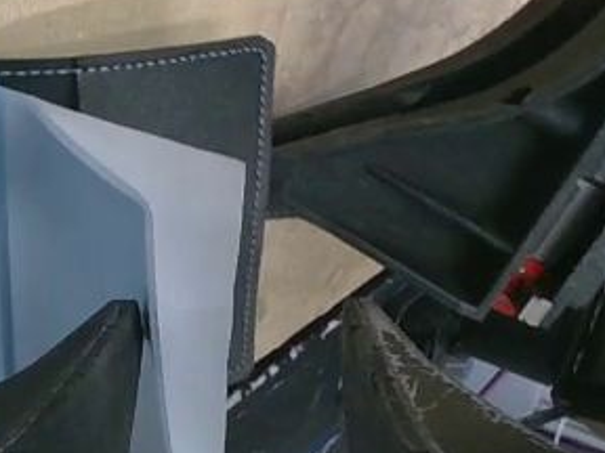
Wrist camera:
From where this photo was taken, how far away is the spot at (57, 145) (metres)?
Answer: 0.161
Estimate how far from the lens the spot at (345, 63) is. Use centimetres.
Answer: 30.5
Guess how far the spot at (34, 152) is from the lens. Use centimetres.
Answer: 16.6
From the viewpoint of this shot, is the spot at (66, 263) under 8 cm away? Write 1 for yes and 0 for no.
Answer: 0
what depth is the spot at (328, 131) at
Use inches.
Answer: 10.0
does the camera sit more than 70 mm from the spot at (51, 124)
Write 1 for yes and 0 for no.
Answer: 1
